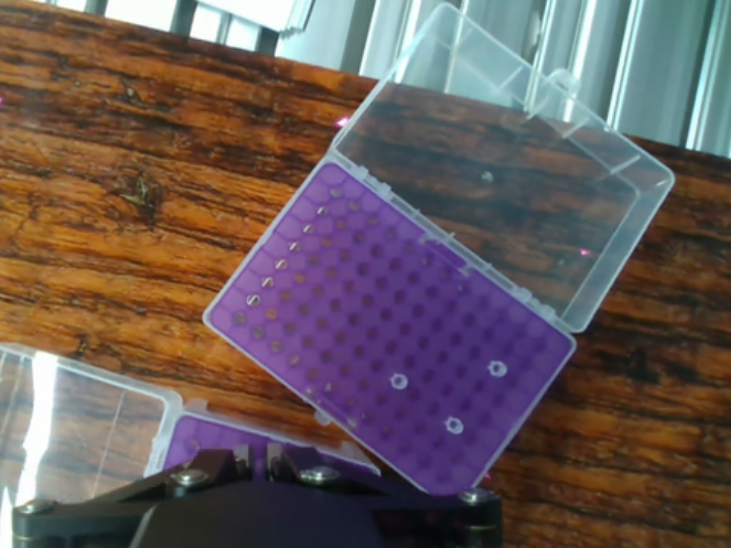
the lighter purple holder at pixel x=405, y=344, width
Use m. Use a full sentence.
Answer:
The lighter purple holder at pixel x=405, y=344 is roughly 0.079 m across.
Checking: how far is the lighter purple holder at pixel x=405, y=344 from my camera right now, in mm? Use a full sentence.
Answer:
The lighter purple holder at pixel x=405, y=344 appears at a camera distance of 265 mm.
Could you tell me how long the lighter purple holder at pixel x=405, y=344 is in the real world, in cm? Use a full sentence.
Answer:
The object referred to as the lighter purple holder at pixel x=405, y=344 is roughly 12.2 cm long.
